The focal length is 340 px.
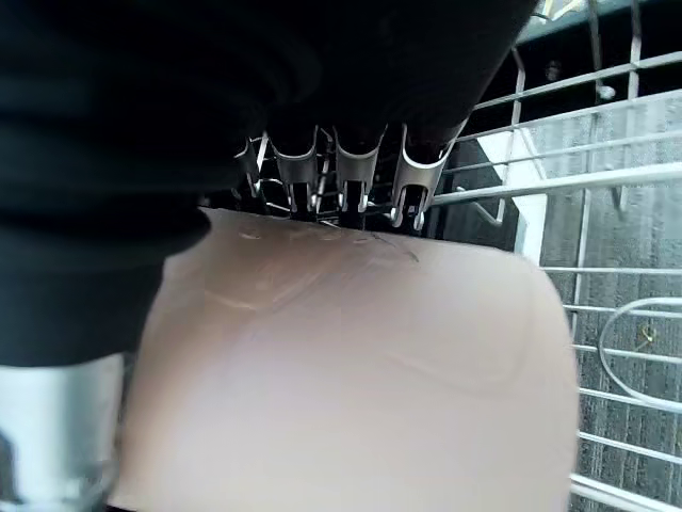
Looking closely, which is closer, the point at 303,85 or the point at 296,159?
the point at 303,85

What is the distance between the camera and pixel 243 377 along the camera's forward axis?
8.3 cm

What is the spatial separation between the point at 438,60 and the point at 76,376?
0.09m

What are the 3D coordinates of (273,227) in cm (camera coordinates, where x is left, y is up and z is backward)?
(1.6, 1.4, -10.0)

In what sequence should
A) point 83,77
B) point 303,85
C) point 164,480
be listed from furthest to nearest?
point 164,480 > point 303,85 > point 83,77

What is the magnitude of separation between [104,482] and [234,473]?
0.113 feet

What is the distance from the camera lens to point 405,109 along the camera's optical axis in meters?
0.07

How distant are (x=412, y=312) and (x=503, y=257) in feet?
0.11

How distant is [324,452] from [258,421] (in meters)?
0.02

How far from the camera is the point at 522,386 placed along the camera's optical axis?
0.265ft

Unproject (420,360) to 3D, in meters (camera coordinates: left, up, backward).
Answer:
(-0.023, -0.021, -0.083)

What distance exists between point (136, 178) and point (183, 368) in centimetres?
5.2

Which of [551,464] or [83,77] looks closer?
[83,77]

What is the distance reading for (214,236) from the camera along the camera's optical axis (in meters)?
0.10

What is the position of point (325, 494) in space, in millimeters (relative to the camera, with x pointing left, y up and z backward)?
(0, -49, -74)

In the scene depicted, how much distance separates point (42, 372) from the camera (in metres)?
0.07

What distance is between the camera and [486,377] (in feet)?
0.27

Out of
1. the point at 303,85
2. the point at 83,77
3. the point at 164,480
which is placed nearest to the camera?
the point at 83,77

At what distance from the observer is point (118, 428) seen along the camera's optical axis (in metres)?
0.08

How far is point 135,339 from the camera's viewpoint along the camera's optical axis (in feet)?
0.25

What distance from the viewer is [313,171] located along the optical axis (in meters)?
0.11

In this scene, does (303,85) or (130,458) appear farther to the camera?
(130,458)

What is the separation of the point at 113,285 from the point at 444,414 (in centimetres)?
7.5
